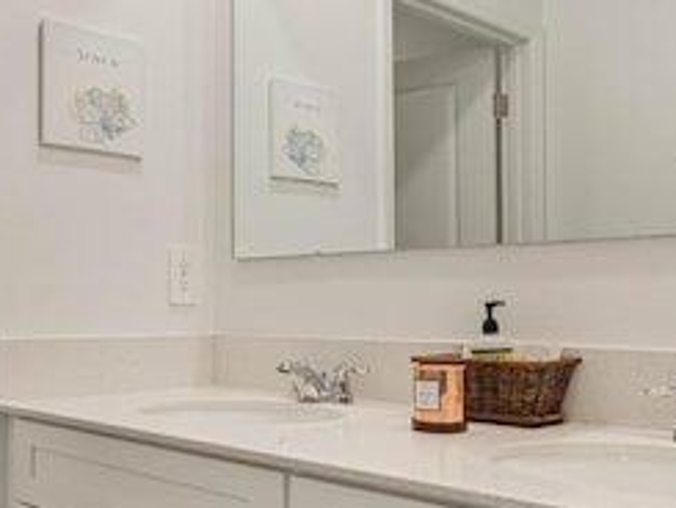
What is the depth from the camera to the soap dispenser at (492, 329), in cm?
144.1
